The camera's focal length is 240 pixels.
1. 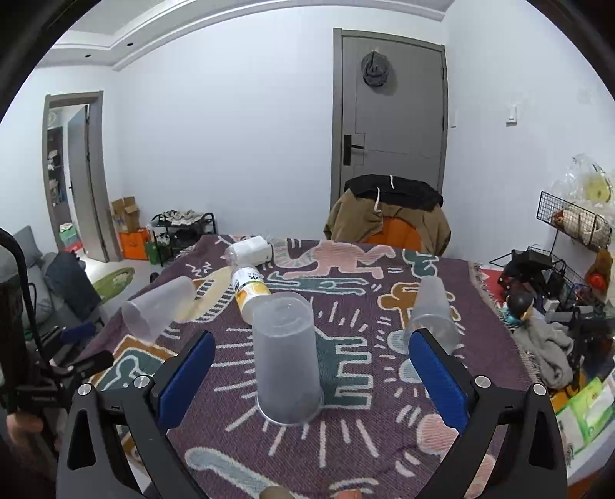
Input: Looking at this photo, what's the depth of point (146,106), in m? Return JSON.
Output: {"value_m": 1.5}
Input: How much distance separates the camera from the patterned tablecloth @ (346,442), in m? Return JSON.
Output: {"value_m": 0.2}
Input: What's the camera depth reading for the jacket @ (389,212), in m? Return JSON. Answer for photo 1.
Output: {"value_m": 1.1}
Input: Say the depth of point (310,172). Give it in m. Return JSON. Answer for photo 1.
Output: {"value_m": 1.7}
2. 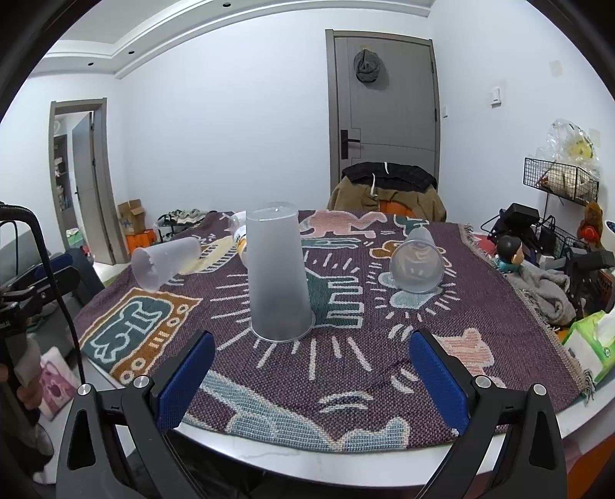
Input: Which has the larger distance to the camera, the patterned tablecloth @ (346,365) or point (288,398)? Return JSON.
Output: {"value": "patterned tablecloth @ (346,365)"}
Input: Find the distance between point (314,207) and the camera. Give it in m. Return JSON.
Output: {"value_m": 1.9}
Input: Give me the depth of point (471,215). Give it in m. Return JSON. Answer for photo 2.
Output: {"value_m": 1.2}
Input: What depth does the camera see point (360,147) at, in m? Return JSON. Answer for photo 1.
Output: {"value_m": 1.6}
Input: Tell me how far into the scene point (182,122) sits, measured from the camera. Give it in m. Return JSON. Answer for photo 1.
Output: {"value_m": 1.6}
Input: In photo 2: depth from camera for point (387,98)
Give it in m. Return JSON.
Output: {"value_m": 1.4}
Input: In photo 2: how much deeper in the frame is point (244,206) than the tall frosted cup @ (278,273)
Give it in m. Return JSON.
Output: {"value_m": 1.8}
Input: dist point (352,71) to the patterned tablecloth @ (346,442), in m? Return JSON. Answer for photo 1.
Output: {"value_m": 2.0}
